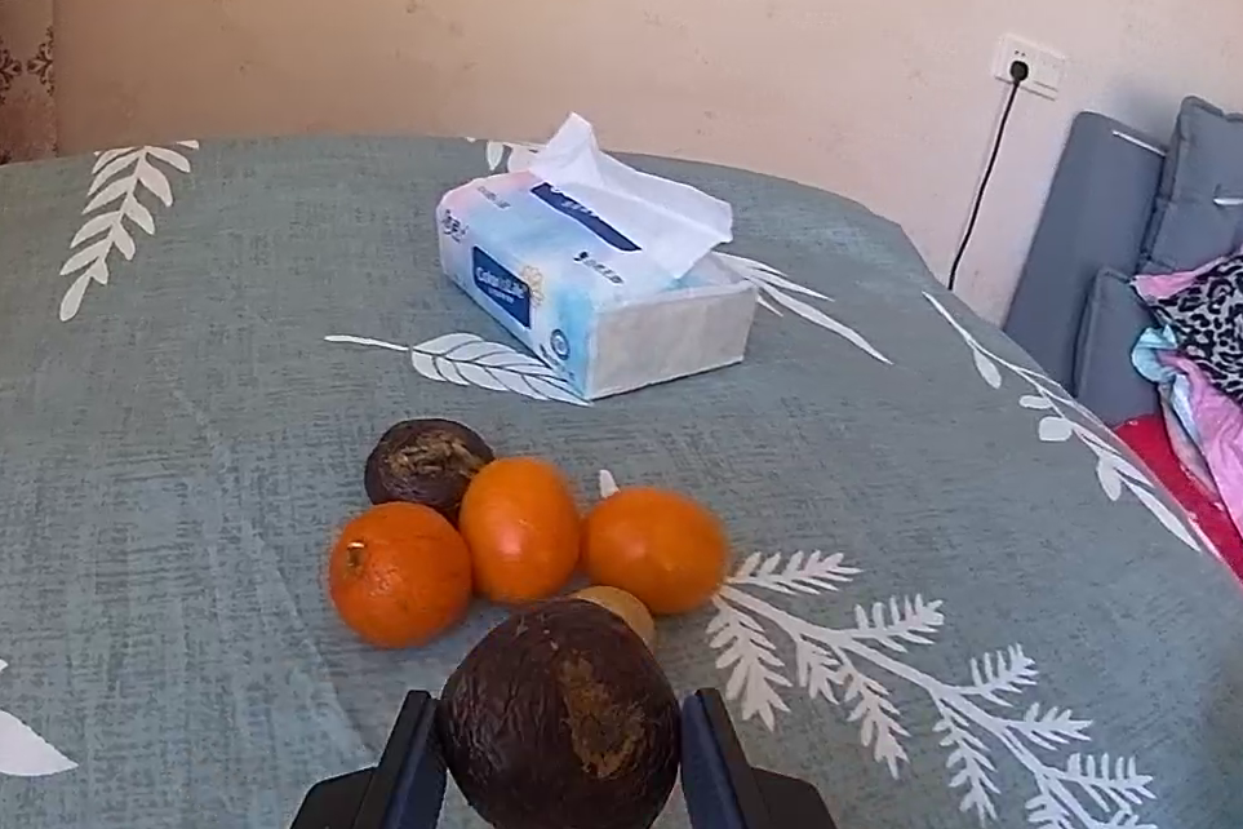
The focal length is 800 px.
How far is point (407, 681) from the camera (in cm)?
20.6
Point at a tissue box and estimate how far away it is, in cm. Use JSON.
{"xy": [553, 271], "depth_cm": 30.3}
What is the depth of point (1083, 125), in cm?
117.0
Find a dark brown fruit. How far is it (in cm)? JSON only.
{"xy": [559, 714], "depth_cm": 11.3}
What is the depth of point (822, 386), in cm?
34.9
